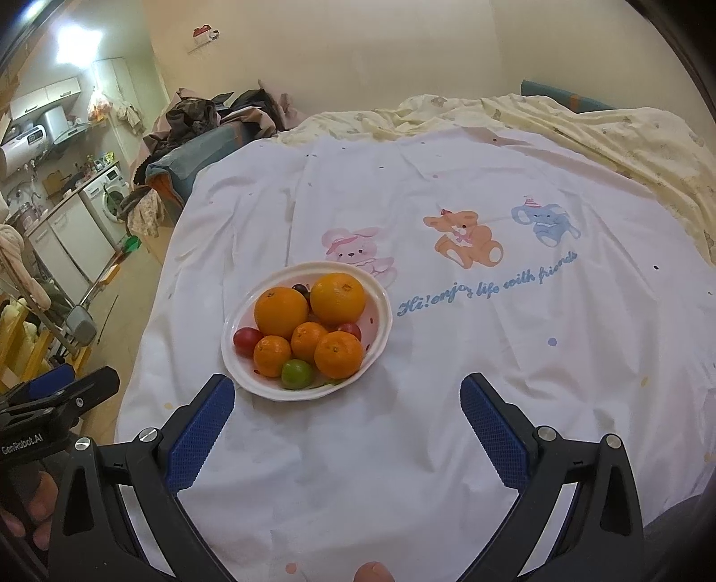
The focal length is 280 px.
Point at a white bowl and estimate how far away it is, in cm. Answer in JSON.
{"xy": [376, 320], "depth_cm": 30.3}
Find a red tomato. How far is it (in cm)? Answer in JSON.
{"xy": [247, 338], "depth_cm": 29.0}
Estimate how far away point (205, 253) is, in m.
0.434
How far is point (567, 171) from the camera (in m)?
0.461
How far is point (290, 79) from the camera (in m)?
1.127
